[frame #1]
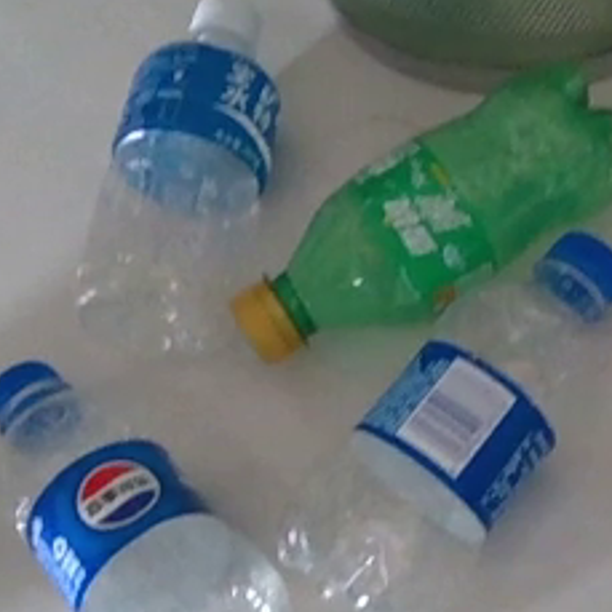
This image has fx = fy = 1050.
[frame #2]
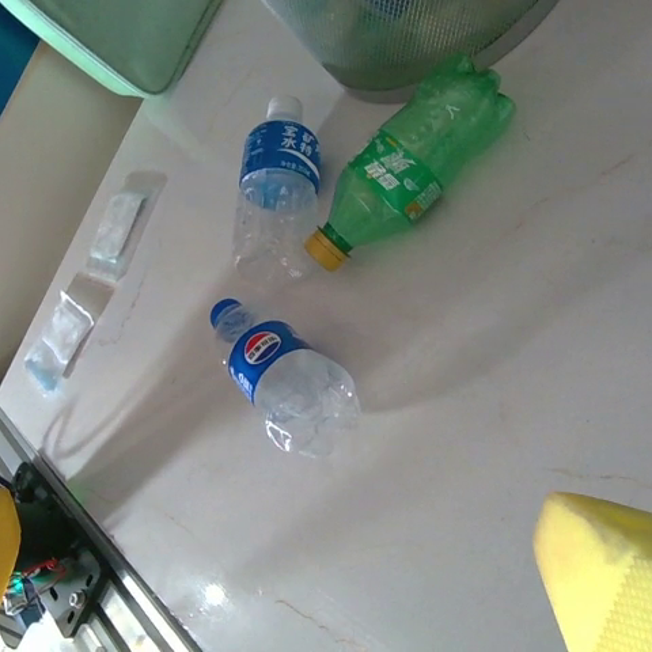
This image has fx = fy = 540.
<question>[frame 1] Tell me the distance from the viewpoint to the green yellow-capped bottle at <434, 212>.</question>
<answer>37.4 cm.</answer>
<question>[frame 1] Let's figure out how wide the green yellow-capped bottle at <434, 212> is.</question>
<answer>5.5 cm.</answer>
